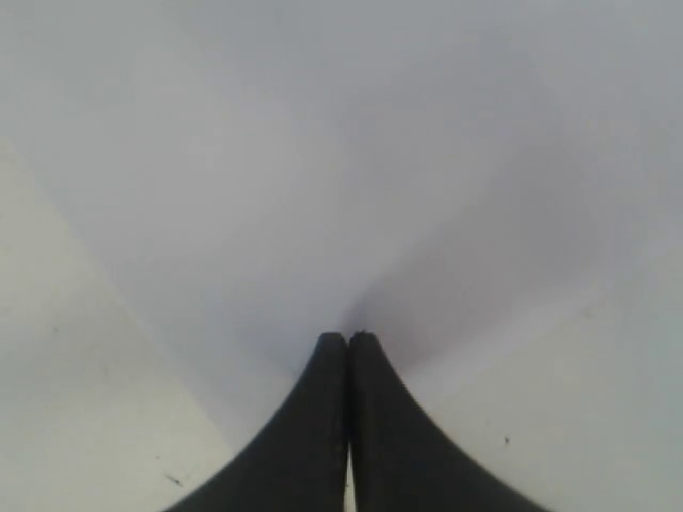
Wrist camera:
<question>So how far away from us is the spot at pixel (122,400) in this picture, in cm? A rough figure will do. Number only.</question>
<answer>12</answer>
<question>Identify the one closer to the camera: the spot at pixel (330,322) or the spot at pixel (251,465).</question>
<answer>spot at pixel (251,465)</answer>
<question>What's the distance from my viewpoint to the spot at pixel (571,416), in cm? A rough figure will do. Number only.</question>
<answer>14</answer>
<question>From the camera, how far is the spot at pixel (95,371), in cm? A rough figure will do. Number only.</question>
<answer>12</answer>
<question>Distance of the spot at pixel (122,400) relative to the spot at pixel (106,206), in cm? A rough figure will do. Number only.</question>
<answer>4</answer>
